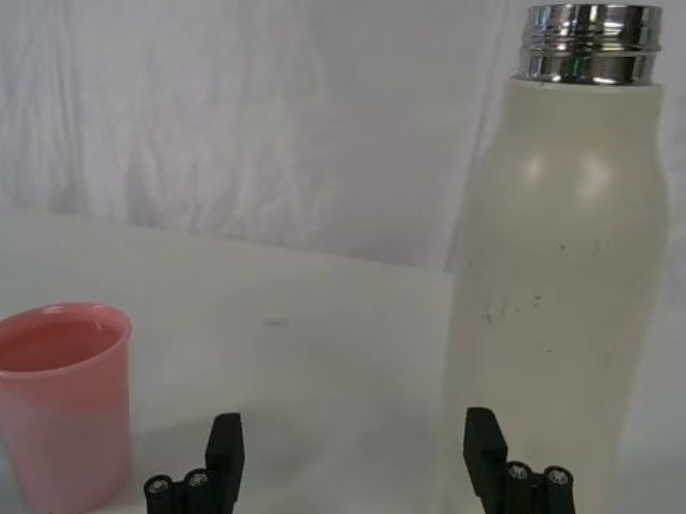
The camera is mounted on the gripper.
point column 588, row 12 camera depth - 16.3 centimeters
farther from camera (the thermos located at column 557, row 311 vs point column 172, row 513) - the thermos located at column 557, row 311
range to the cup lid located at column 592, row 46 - 16.4 centimeters
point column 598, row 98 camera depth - 16.4 centimeters
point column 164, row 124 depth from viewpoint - 68.7 centimeters
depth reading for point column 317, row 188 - 64.5 centimeters
